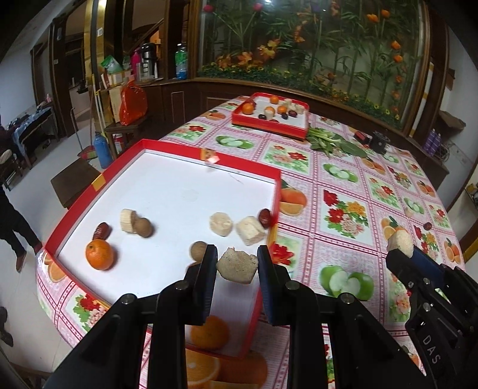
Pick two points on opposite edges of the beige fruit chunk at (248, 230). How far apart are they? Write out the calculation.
Real span ≈ 2.5 cm
Opposite edges: (240, 237), (260, 223)
Span in pixels = √((260 - 240)² + (237 - 223)²) = 24 px
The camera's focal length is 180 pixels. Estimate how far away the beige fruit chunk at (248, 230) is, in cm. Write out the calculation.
Depth = focal length · real span / span in pixels = 180 · 2.5 / 24 = 18.8 cm
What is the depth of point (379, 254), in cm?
19.6
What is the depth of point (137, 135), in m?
1.091
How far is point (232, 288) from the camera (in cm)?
16.0
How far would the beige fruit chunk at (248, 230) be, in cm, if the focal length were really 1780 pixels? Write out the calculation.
Depth = focal length · real span / span in pixels = 1780 · 2.5 / 24 = 185.4 cm
